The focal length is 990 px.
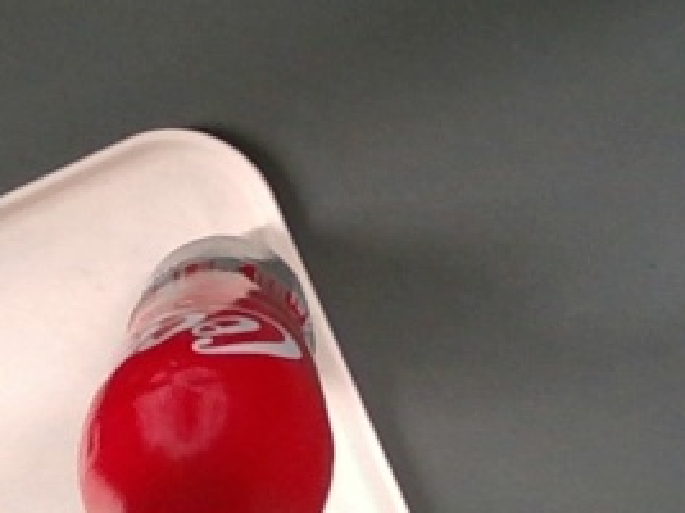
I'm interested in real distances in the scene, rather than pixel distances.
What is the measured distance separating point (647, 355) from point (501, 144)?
0.08 m

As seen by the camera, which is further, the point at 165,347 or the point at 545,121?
the point at 545,121

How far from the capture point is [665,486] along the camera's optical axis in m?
0.33

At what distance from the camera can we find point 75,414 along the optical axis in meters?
0.32

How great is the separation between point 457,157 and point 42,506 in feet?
0.59

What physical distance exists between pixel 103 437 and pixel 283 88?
0.16 metres

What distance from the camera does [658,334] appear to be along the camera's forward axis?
32.8cm

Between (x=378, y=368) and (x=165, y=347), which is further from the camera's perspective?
(x=378, y=368)

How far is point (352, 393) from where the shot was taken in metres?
0.32

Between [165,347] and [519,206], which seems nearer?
[165,347]

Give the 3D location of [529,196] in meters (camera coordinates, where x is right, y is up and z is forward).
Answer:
(0.058, 0.019, 0.322)

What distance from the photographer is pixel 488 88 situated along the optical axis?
318 millimetres

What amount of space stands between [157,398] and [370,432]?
6.03 inches

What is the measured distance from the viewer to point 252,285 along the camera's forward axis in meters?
0.25

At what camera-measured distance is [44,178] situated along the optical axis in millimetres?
314

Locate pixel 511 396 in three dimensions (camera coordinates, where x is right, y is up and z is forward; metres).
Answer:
(0.054, -0.046, 0.328)

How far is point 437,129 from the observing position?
0.32 meters

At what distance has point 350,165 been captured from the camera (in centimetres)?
31.9

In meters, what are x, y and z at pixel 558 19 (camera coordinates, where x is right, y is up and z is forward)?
(0.066, 0.073, 0.317)

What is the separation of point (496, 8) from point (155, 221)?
0.415ft
